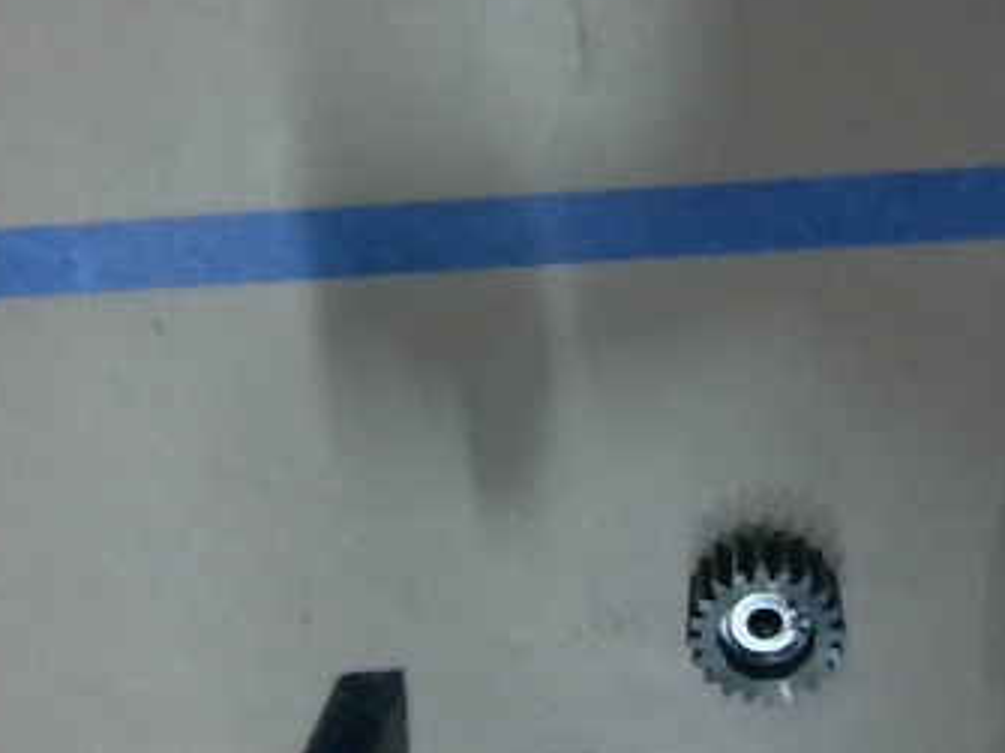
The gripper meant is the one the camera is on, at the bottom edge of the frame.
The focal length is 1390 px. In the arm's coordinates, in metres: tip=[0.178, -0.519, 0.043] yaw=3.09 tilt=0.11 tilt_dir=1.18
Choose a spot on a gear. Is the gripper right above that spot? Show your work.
Gear: pixel (766, 607)
Spot straight below the gripper: (737, 577)
Error right in the picture ≈ 0.004 m
Error up in the picture ≈ -0.005 m
Picture right, in the arm's axes = (cos(yaw), sin(yaw)) = (cos(3.09), sin(3.09)) = (-0.999, 0.052)
Picture up, in the arm's axes = (-sin(yaw), cos(yaw)) = (-0.052, -0.999)
Move = error right × picture right + error up × picture up = 0.004 × (-0.999, 0.052) + (-0.005) × (-0.052, -0.999) = (-0.004, 0.005) m
Target = tip + move = (0.178, -0.519) + (-0.004, 0.005) = (0.174, -0.514) m
Distance to move = √((-0.004)² + 0.005²) = 0.006 m
Lined up (within 0.02 m)? 0.006 < 0.02, so yes
